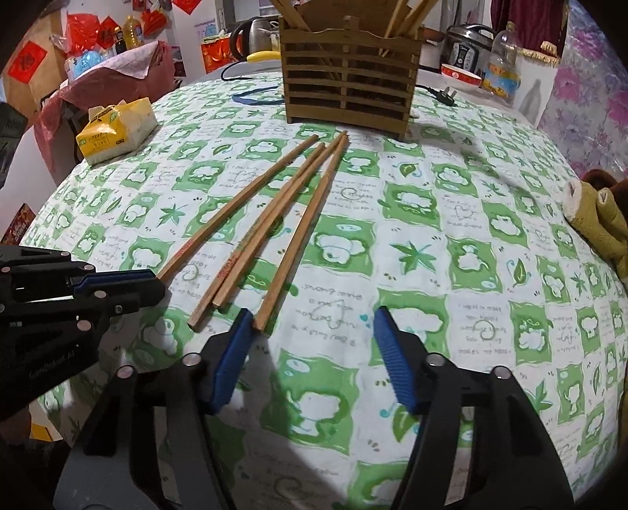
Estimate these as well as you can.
[INFO] nearer the camera, point (234, 229) or point (505, 166): Point (234, 229)
[INFO] point (278, 412) z distance from camera: 3.7 inches
[INFO] point (278, 412) to point (346, 403) straight line: 1.3 inches
[INFO] depth reading for point (305, 115): 9.7 inches
